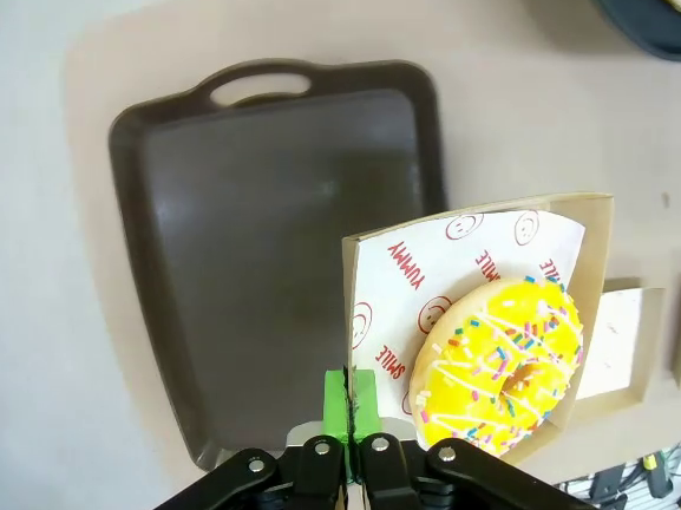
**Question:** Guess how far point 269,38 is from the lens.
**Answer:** Approx. 13.3 inches.

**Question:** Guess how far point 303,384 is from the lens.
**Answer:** Approx. 16.1 inches.

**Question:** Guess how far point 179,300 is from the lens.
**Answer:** Approx. 15.6 inches.

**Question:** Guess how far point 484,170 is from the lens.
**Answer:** Approx. 14.0 inches.

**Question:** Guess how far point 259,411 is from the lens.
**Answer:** Approx. 16.6 inches.

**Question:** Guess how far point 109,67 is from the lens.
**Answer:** Approx. 13.6 inches.

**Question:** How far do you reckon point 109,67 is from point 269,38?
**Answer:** Approx. 6.4 inches.

